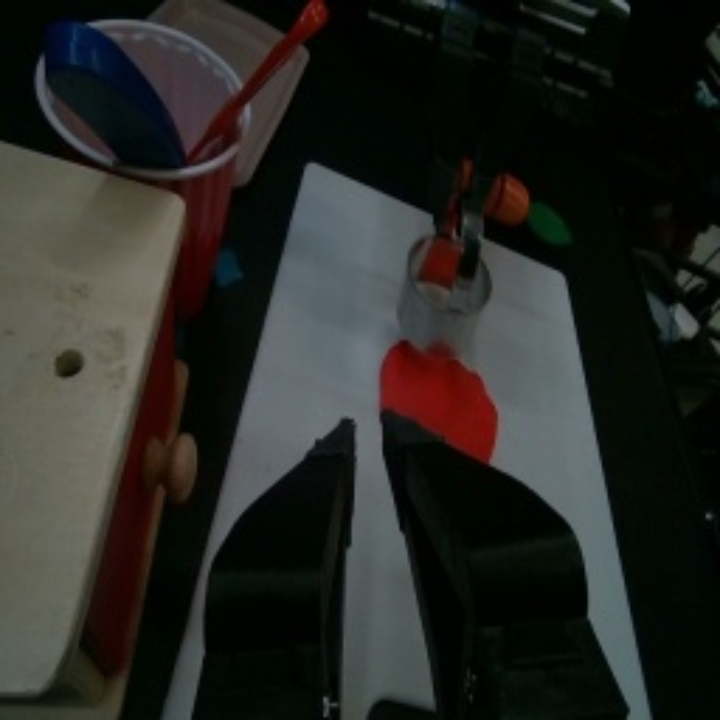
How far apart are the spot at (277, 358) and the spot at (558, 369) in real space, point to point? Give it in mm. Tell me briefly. Around 244 mm.
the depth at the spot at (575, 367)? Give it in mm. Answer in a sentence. The camera is 390 mm from the spot at (575, 367).
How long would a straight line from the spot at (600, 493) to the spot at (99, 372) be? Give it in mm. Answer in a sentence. My estimate is 336 mm.
